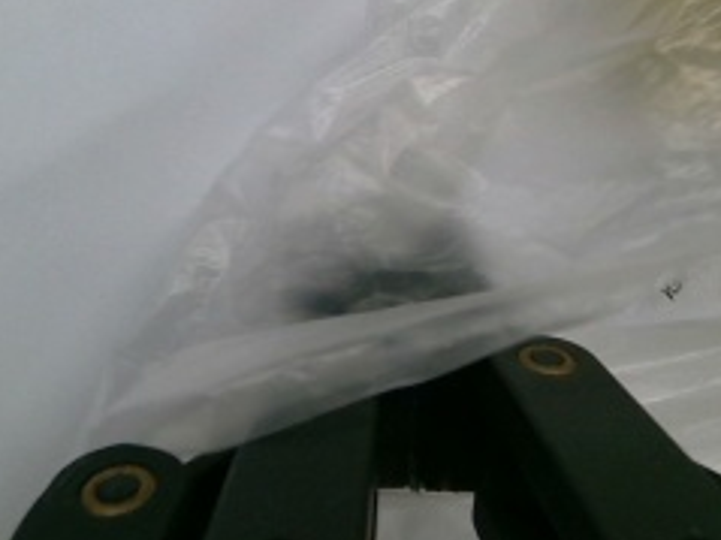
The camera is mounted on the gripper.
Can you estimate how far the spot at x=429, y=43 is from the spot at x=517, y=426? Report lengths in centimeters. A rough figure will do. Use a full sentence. The Euclidean distance from the spot at x=517, y=426 to the spot at x=429, y=43 measures 7cm.
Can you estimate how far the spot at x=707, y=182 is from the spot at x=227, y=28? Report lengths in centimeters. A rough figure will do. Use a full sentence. The Euclidean distance from the spot at x=227, y=28 to the spot at x=707, y=182 measures 10cm.
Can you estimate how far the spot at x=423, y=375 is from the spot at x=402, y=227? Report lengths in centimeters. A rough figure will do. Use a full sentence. The Euclidean distance from the spot at x=402, y=227 to the spot at x=423, y=375 measures 3cm.
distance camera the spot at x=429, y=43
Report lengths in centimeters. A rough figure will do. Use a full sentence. Relative to the camera, the spot at x=429, y=43 sits at a depth of 11cm.
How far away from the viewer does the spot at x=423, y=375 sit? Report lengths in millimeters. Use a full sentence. The spot at x=423, y=375 has a depth from the camera of 83mm.
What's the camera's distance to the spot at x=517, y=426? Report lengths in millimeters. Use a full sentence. The spot at x=517, y=426 lies at roughly 68mm from the camera.
